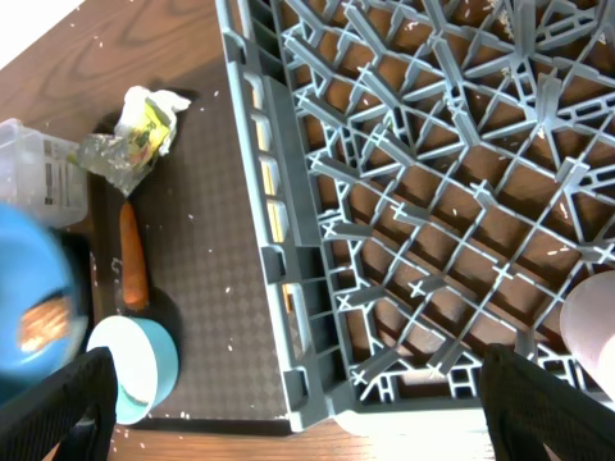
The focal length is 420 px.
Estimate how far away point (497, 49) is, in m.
0.33
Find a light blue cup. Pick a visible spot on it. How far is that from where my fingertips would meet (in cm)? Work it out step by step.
Where the fingertips would meet: at (302, 381), depth ~ 9.5 cm
Light blue cup: at (137, 341), depth ~ 48.7 cm
Forward = object depth - fingertip depth = 48.7 - 9.5 = 39.2 cm
Right of the fingertips ~ -19.5 cm
Down from the fingertips ~ 9.8 cm
Distance = sqrt(forward**2 + right**2 + down**2) = sqrt(39.2**2 + (-19.5)**2 + 9.8**2) = 44.9 cm
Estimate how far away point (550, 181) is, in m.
0.31
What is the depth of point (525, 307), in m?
0.32
